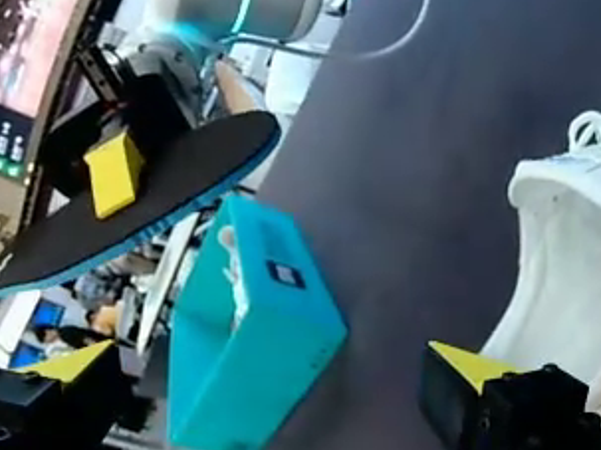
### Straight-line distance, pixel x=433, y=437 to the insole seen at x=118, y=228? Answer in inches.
13.0 in.

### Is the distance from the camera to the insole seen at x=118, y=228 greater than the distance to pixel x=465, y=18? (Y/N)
N.

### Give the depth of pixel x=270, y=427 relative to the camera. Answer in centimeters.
57.5 cm.

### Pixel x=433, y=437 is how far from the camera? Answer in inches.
13.4 in.

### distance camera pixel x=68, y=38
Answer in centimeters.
543.1 cm.

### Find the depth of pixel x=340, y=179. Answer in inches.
27.6 in.

